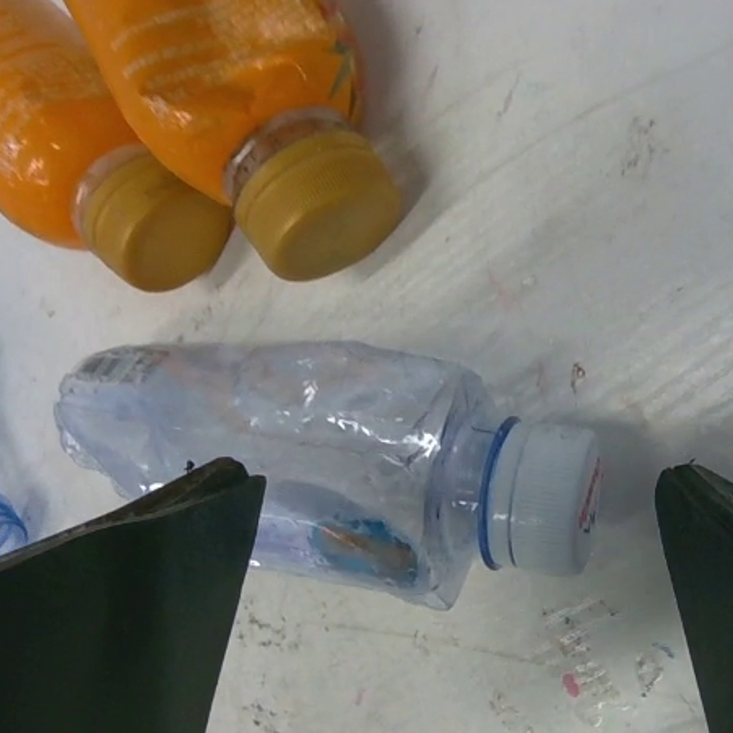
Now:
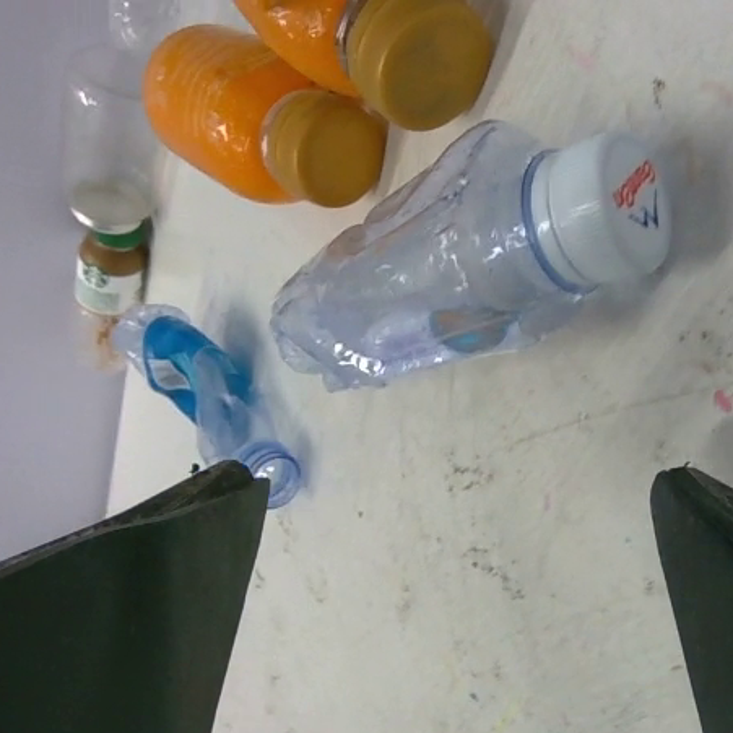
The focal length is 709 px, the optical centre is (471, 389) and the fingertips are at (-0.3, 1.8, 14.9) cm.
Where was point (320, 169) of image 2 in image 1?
[152, 252]
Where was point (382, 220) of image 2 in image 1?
[273, 382]
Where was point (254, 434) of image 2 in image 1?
out of view
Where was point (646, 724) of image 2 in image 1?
out of view
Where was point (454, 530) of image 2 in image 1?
[236, 679]
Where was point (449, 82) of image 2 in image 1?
[344, 245]
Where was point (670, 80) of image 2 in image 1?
[590, 372]
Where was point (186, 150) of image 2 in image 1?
out of view
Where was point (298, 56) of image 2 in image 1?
[161, 144]
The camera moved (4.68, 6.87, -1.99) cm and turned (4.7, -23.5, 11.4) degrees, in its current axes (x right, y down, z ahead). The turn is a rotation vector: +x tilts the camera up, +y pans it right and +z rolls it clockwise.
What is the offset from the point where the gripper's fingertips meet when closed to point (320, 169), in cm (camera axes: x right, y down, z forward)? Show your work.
Match in image 1: (152, 252)
Lens distortion: small
Without the rotation = (152, 252) rotated by (-4.7, 23.5, -11.4) degrees = (449, 353)
Parallax in y = 353 - 169 = 184 px
Pixels from centre = 353 - 389 = -36 px
Depth = (focal length * move down - pixels from centre * move ahead) / parallax = (709 * 6.87 - (-36) * (-1.99)) / 184 = (4870.83 - 71.64) / 184 = 4799.19 / 184 = 26.1 cm
Right of the camera = (x - centre x) * depth / focal length = (320 - 471) * 26.1 / 709 = -5.6 cm
Down from the camera = (y - centre y) * depth / focal length = (169 - 389) * 26.1 / 709 = -8.1 cm
From the fingertips = (right, down, depth) - fingertips = (-5.6, -8.1, 26.1) - (-0.3, 1.8, 14.9) = (-5.3, -9.9, 11.2) cm
Between the fingers? no
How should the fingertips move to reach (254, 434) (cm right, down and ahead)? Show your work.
Match in image 1: out of view, so can't triangulate
Estimated depth ~ 37.4 cm
Right of the camera = (x - centre x) * depth / focal length = (254 - 471) * 37.4 / 709 = -11.4 cm
Down from the camera = (y - centre y) * depth / focal length = (434 - 389) * 37.4 / 709 = 2.4 cm
From the fingertips = (right, down, depth) - fingertips = (-11.4, 2.4, 37.4) - (-0.3, 1.8, 14.9) = (-11.1, 0.6, 22.5) cm
Between the fingers? no
